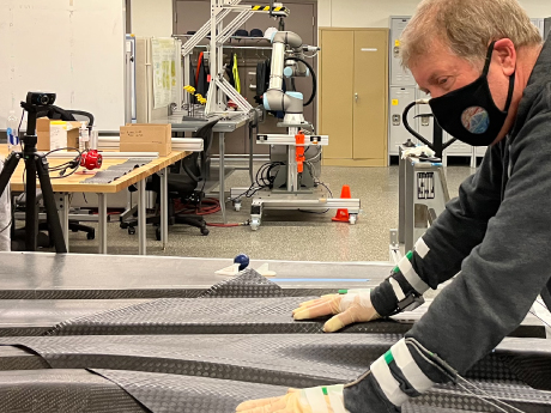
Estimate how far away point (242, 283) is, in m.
1.826
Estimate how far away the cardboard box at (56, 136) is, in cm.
495.3
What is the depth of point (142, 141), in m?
5.227
